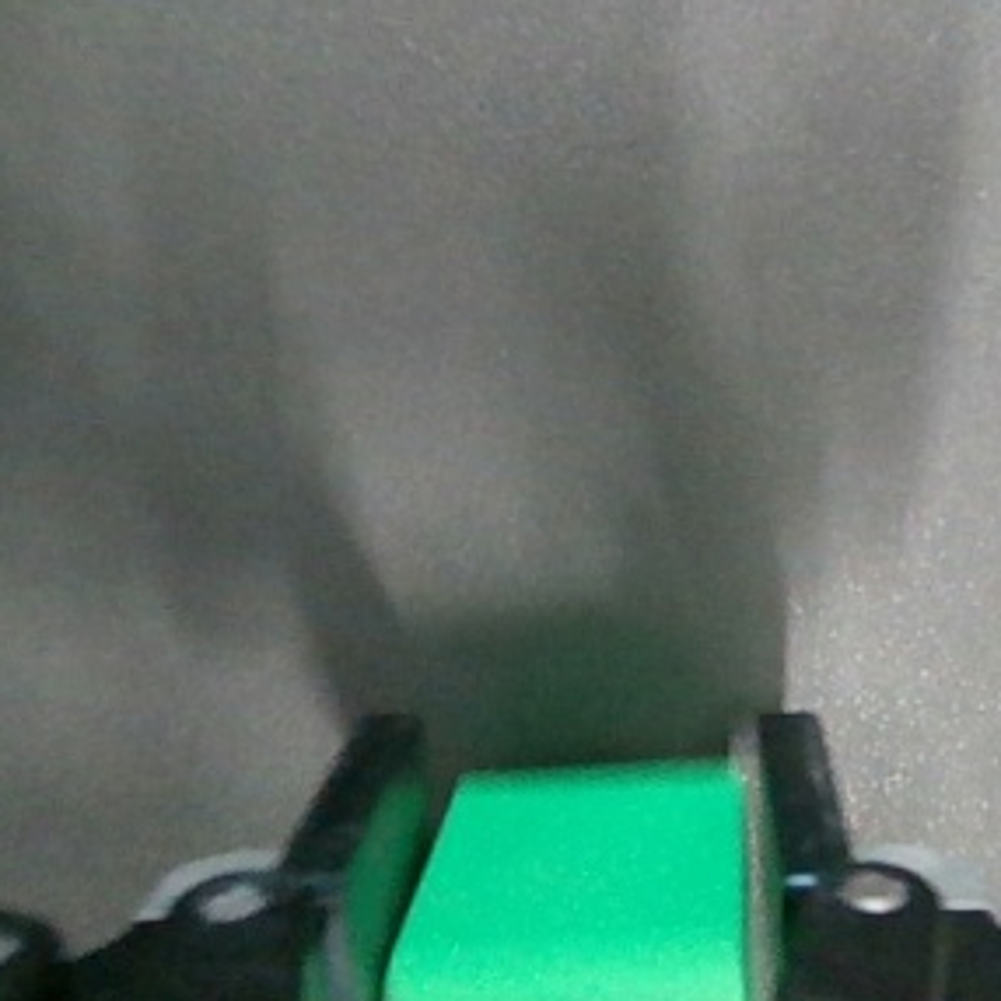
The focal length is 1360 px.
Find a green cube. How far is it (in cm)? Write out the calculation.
Position in the image: (568, 988)
Endpoints: (393, 962), (747, 962)
Size in the image = 747 − 393 = 354 px
Actual size ≈ 3.4 cm
Distance from the camera = focal length × actual size / size in the image = 1360 × 3.4 / 354 = 13.1 cm
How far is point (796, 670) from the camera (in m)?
0.168
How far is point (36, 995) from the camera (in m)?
0.107
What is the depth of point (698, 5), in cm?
14.6
